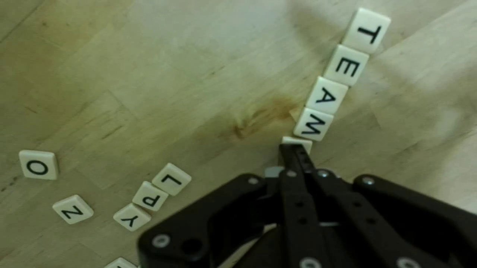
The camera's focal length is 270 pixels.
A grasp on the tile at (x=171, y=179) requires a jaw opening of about 19 mm.
